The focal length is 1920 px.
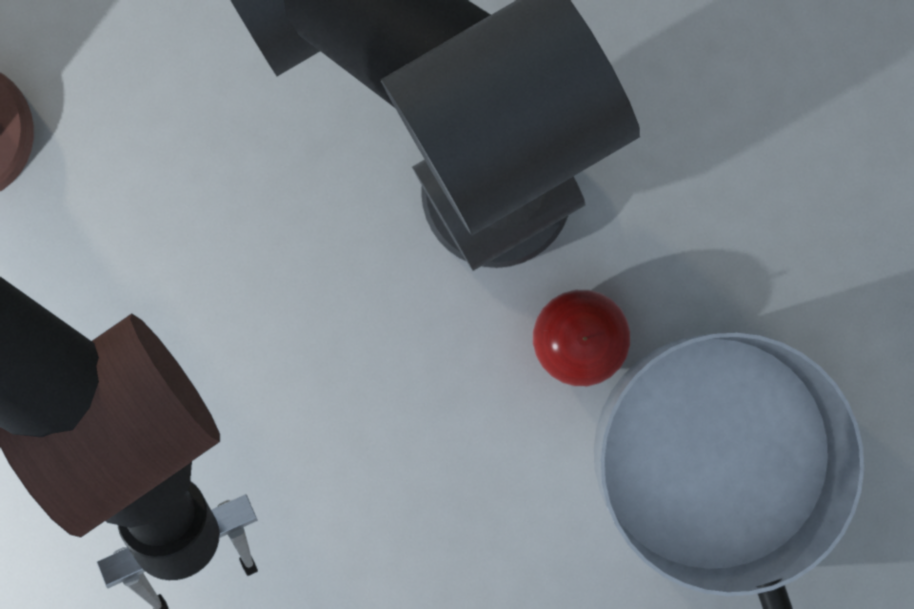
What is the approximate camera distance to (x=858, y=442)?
1456 mm

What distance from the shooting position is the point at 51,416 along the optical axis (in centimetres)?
102.9

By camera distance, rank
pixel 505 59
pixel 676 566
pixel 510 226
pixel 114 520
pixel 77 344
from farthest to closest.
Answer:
pixel 676 566 > pixel 510 226 > pixel 114 520 > pixel 77 344 > pixel 505 59

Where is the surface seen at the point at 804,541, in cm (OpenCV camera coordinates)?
(27.6, 18.8, 152.3)

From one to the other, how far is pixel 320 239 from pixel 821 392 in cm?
42.2

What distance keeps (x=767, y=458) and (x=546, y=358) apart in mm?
208

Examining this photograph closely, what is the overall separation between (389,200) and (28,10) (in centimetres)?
33.5

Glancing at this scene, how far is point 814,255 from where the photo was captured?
1571mm

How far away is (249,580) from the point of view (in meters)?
1.570

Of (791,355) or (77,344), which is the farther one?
(791,355)

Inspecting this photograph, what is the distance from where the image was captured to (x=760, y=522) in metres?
1.566

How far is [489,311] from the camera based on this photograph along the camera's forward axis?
5.155ft

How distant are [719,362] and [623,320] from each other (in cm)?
10.2

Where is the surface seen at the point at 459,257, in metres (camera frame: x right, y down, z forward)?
(0.002, -0.038, 1.540)

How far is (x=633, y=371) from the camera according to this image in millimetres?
1505

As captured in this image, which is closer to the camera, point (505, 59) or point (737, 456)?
point (505, 59)

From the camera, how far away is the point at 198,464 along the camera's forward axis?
5.153 ft
